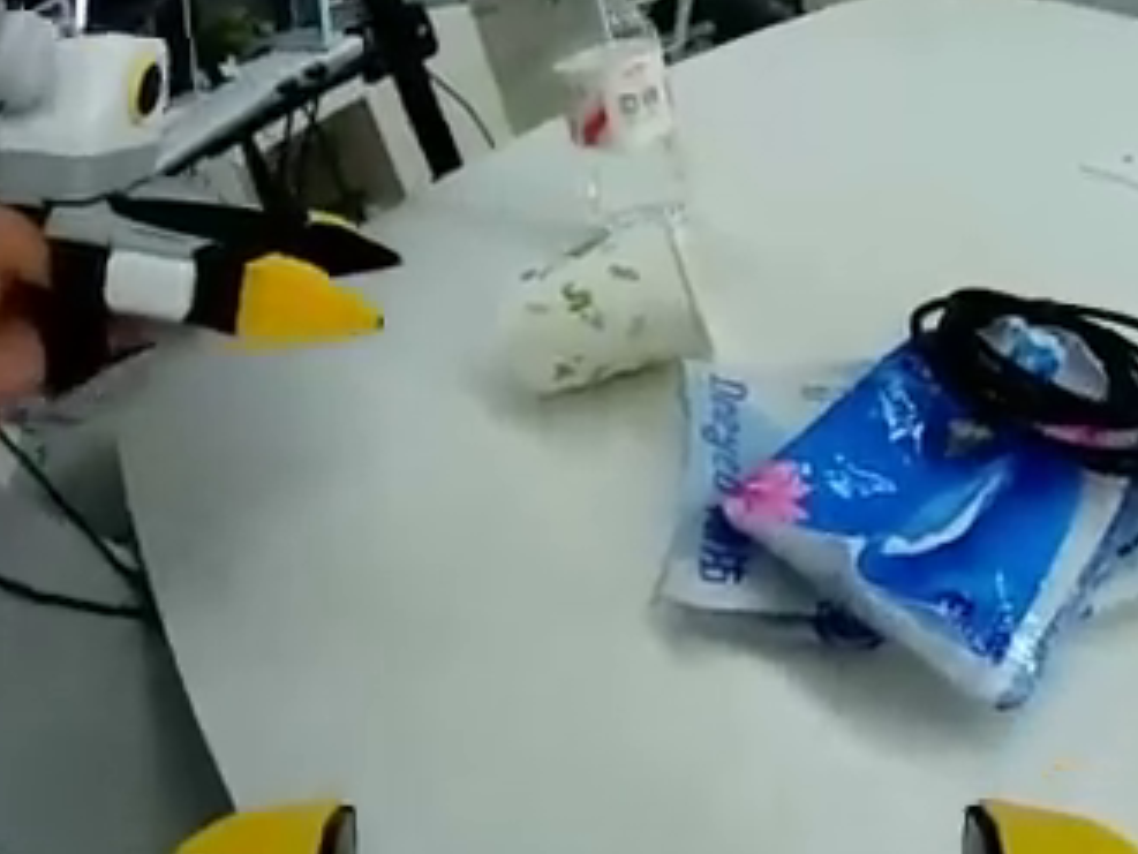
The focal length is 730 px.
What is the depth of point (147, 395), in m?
0.45
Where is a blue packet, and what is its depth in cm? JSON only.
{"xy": [956, 534], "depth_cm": 18.9}
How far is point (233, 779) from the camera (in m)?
0.22
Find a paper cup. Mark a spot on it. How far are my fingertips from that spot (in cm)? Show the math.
Where the fingertips would meet: at (703, 785), depth ~ 12.8 cm
Paper cup: at (600, 316), depth ~ 28.1 cm
Forward = object depth - fingertip depth = 28.1 - 12.8 = 15.3 cm
Right of the fingertips ~ -2.8 cm
Down from the fingertips ~ -12.3 cm
Total distance = sqrt(forward**2 + right**2 + down**2) = sqrt(15.3**2 + (-2.8)**2 + (-12.3)**2) = 19.8 cm
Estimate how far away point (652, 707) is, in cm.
21.3
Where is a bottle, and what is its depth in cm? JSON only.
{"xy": [610, 57], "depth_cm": 32.5}
